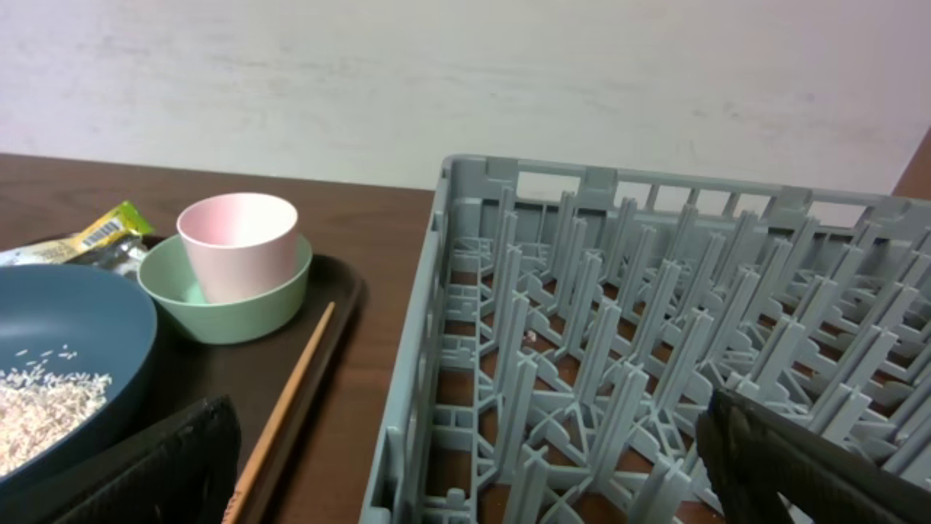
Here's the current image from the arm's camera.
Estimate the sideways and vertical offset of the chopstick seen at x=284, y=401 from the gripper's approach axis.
left: 11.0 cm, then down: 12.9 cm
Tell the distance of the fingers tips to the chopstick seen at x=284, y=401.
about 23.0 cm
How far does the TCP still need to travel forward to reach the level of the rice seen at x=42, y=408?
about 13.5 cm
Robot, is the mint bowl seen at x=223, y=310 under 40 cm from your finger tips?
yes
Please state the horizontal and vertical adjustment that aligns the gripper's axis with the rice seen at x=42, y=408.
left: 24.1 cm, then down: 11.8 cm
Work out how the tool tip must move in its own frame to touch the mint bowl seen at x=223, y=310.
left: 15.8 cm, then down: 8.8 cm, then forward: 19.5 cm
